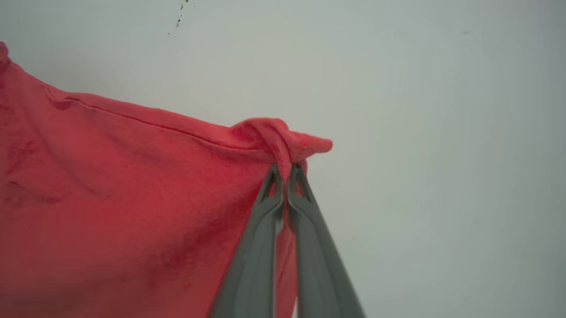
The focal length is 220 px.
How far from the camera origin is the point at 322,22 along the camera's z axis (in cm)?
34.6

